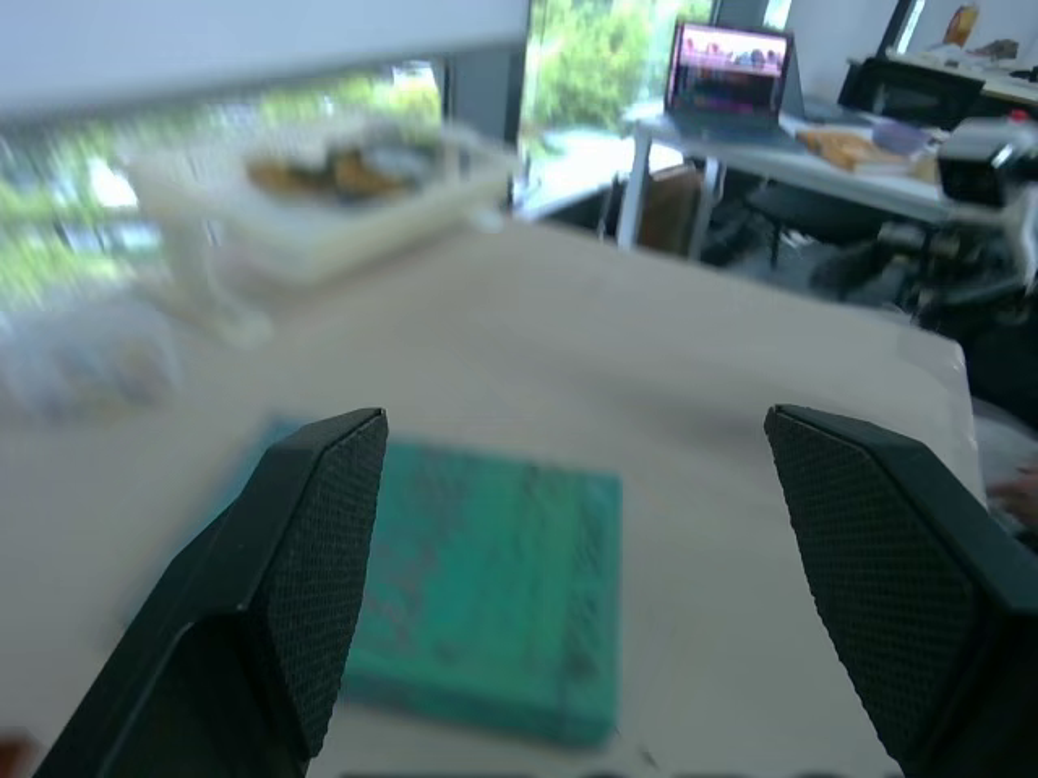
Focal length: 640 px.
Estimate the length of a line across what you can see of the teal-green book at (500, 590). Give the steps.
True size: about 14.7 cm
Opposite edges: (475, 725), (525, 459)
Apparent size = sqrt((525 - 475)^2 + (725 - 459)^2) = 271 px
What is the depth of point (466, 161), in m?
0.65
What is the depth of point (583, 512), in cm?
35.6
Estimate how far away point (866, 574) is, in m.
0.08
